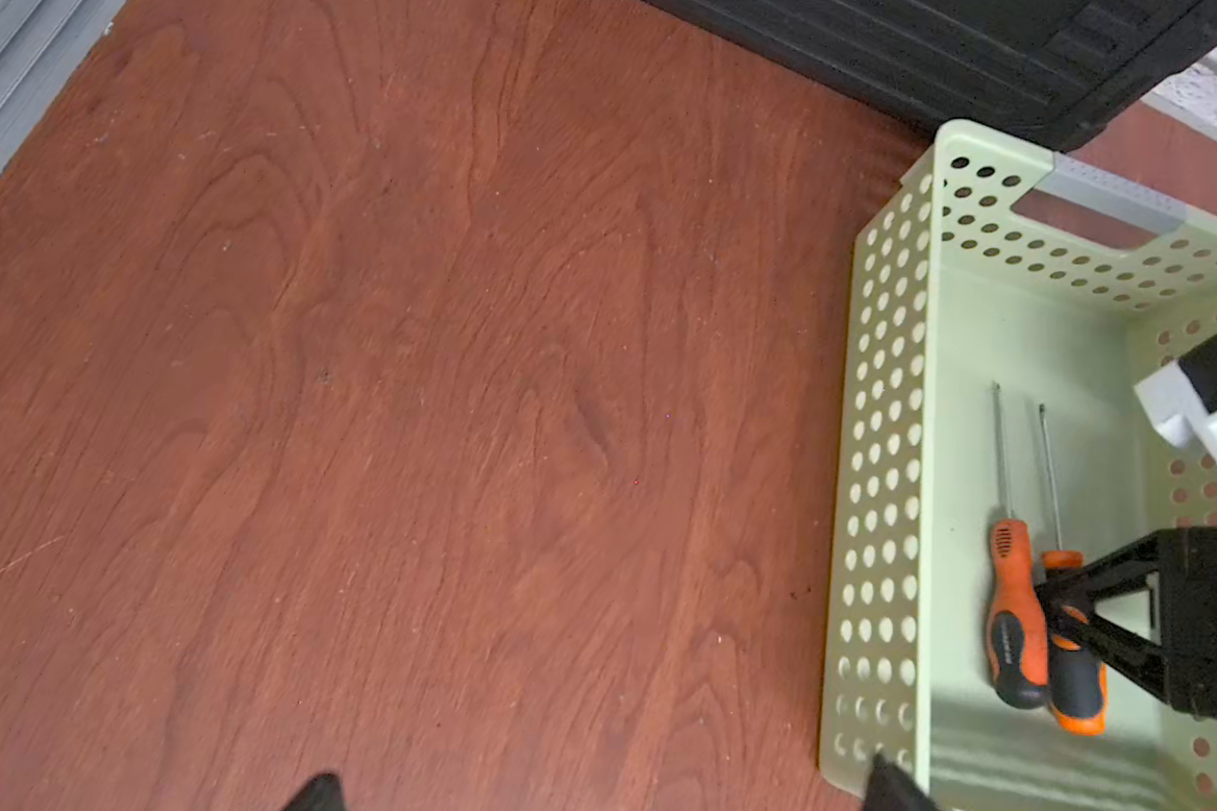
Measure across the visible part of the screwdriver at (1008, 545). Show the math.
Physical size ≈ 15.5 cm
Opposite edges: (995, 384), (1022, 708)
Apparent size = √((1022 - 995)² + (708 - 384)²) = 325 px
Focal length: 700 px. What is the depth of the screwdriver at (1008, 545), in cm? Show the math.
Depth = focal length · physical size / apparent size = 700 · 15.5 / 325 = 33.4 cm
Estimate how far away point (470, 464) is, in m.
0.314
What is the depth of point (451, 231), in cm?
34.3
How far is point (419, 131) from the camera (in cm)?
35.4
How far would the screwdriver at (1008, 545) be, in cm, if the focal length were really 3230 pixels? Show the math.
Depth = focal length · physical size / apparent size = 3230 · 15.5 / 325 = 154.0 cm
